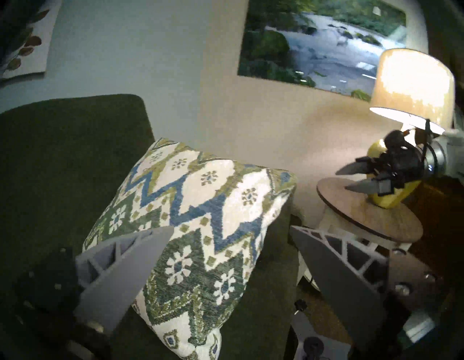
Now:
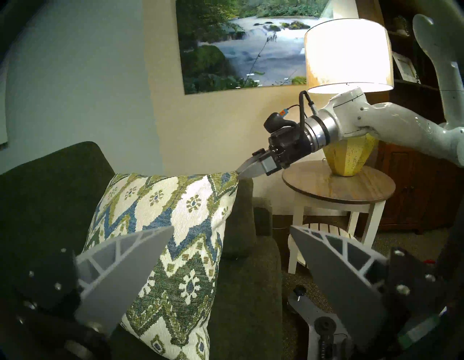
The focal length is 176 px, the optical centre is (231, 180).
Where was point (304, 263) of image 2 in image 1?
[309, 279]
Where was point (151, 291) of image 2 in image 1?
[183, 281]
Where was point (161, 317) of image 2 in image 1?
[186, 312]
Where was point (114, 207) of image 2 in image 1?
[157, 175]
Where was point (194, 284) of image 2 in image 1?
[230, 284]
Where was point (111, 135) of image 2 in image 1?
[154, 96]
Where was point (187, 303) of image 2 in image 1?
[218, 303]
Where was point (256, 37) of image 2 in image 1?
[327, 38]
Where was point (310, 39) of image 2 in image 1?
[388, 61]
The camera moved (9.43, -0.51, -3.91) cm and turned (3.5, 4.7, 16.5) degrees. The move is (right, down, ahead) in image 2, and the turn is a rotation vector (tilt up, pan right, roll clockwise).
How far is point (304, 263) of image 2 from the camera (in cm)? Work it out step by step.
Same point in image 1: (309, 279)
Lens distortion: too large to triangulate
Depth ≈ 102.0 cm
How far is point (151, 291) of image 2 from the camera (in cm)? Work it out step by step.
Same point in image 1: (183, 281)
Lens distortion: too large to triangulate
Depth ≈ 28.1 cm
